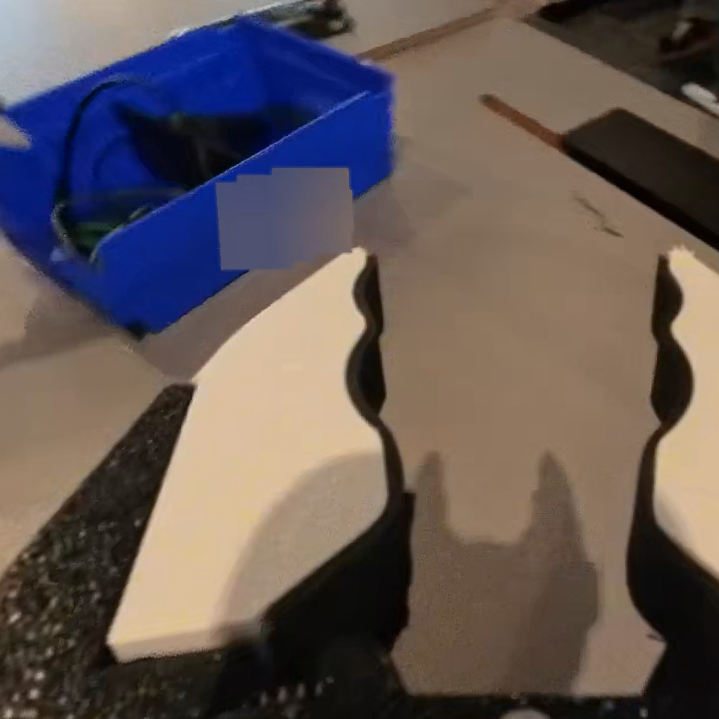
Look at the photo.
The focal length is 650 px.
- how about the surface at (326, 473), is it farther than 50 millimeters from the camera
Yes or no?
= Yes.
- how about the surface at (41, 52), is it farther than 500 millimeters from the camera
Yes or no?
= Yes.
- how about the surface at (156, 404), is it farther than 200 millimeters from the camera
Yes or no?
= No.
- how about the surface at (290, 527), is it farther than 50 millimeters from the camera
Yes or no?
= Yes.
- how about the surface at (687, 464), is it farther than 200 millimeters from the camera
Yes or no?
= No.
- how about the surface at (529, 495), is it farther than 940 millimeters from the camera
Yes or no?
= No.
